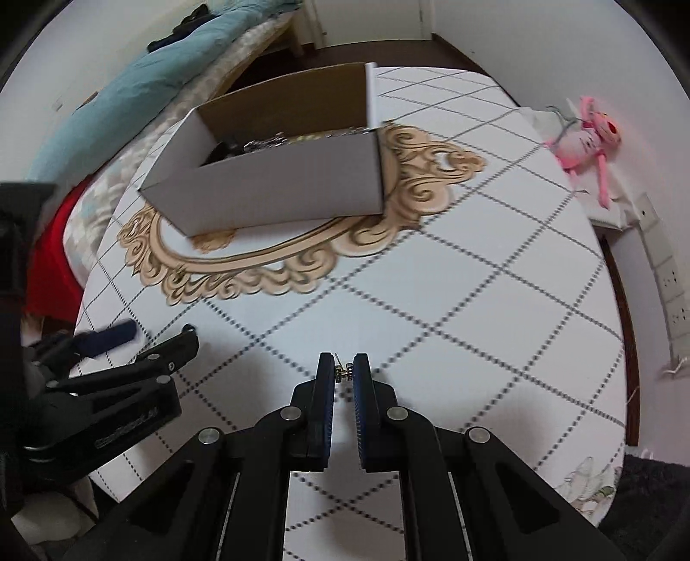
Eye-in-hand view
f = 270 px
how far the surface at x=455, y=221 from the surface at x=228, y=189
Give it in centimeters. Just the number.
15.4
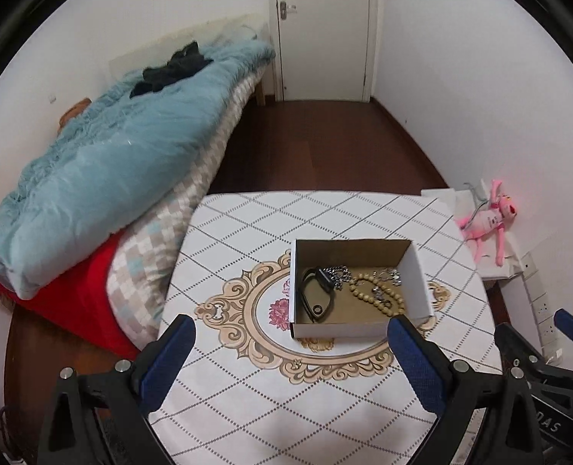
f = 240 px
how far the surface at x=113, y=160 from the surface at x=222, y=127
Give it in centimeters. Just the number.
45.5
